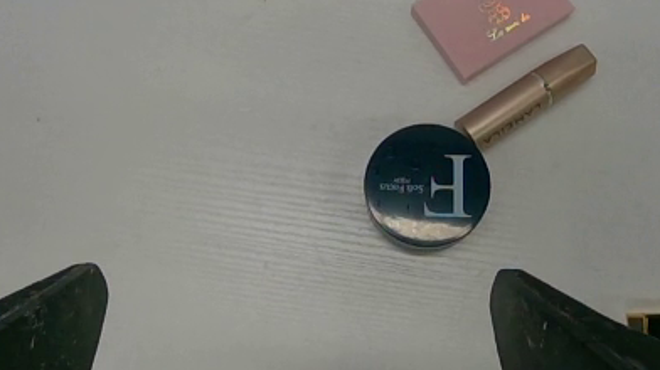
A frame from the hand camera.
Operator: To find the rose tube in a copy of this photo flipped top-to-bottom, should you look on the right or left?
Robot: right
Operator: Suppose a tracker confused the two and placed the blue compact at the rose tube's location. In the image, is its error toward the right or left?
Robot: right
Operator: With col = int(2 * x / width), which index would the pink palette get, column 0 or column 1?
Robot: column 1
Operator: Should the gripper head right in the camera's view if it wants to get sideways closer to the pink palette?
Robot: yes
